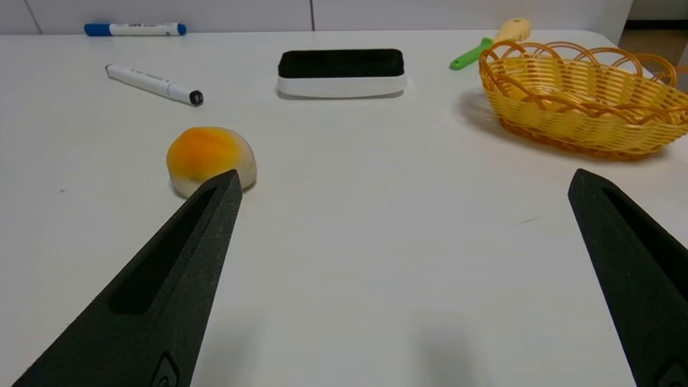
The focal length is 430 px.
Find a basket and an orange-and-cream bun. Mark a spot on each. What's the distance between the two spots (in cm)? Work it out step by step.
Basket: at (586, 106), depth ~ 31.9 cm
Orange-and-cream bun: at (210, 151), depth ~ 29.4 cm
Gap in the image plane ~ 27.1 cm
Depth gap = 31.9 - 29.4 = 2.5 cm
Distance = sqrt(gap in the image plane**2 + depth gap**2) = sqrt(27.1**2 + 2.5**2) = 27.2 cm
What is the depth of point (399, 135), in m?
0.385
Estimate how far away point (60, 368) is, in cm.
6.3
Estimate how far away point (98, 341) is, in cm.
6.8
